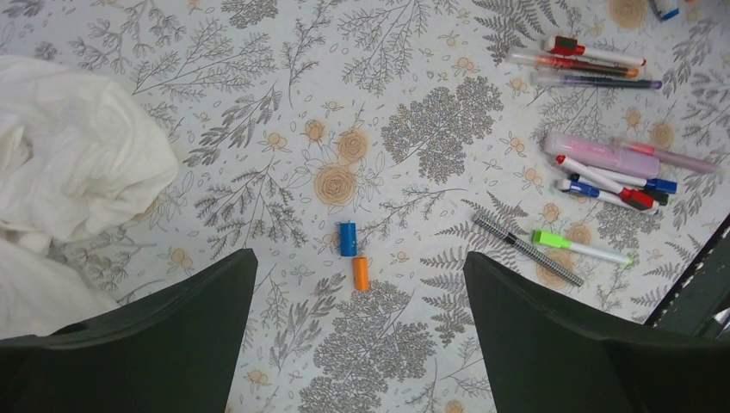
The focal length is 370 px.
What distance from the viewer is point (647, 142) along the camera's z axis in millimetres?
392

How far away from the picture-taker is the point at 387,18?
1.194 ft

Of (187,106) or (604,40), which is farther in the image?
(604,40)

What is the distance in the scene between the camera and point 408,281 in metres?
0.36

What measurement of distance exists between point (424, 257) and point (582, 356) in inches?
11.47

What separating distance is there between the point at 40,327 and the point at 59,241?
7.0cm

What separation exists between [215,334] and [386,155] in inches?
10.78

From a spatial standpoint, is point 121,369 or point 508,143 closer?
point 121,369

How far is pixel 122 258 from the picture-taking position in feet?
1.08

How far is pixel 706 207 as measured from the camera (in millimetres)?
396

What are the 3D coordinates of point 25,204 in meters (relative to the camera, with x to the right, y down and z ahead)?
(-0.249, -0.004, 0.267)

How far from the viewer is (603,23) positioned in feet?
1.28

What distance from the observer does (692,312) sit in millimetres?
390

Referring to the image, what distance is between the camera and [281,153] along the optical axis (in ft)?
1.14

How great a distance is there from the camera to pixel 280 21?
0.35m

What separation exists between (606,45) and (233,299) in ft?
1.48

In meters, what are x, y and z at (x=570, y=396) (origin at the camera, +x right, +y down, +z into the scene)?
(0.041, 0.038, 0.074)

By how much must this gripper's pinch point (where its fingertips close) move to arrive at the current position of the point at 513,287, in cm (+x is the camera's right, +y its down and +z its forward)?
(4.3, 0.3, -4.7)

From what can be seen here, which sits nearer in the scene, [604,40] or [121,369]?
[121,369]

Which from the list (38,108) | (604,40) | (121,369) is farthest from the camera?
(604,40)

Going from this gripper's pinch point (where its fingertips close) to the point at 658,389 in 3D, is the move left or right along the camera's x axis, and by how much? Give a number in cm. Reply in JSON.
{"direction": "right", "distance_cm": 4.6}

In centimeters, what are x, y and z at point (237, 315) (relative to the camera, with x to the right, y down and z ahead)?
(-4.5, 3.6, 12.8)

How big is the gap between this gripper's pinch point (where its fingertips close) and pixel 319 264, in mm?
207

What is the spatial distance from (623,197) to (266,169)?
1.162 ft

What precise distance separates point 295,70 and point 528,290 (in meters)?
0.32

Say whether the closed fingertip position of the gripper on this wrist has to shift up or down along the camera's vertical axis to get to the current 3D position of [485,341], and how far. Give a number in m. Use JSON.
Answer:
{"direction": "down", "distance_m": 0.025}

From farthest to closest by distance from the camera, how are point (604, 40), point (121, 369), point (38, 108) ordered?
point (604, 40)
point (38, 108)
point (121, 369)
